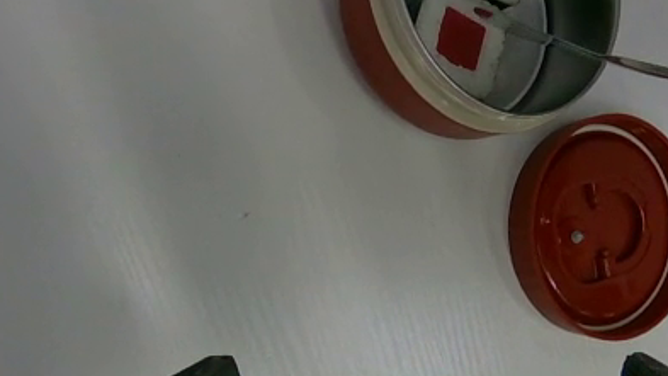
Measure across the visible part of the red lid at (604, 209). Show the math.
True span ≈ 11.6 cm
Edges: (604, 116), (604, 339)
Span in the image = 339 − 116 = 223 px
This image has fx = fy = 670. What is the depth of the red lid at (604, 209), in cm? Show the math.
Depth = focal length × true span ÷ span in the image = 670 × 11.6 ÷ 223 = 34.9 cm
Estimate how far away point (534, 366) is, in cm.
34.2
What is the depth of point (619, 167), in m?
0.353
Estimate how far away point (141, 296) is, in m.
0.252
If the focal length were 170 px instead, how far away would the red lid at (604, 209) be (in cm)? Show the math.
Depth = focal length × true span ÷ span in the image = 170 × 11.6 ÷ 223 = 8.8 cm
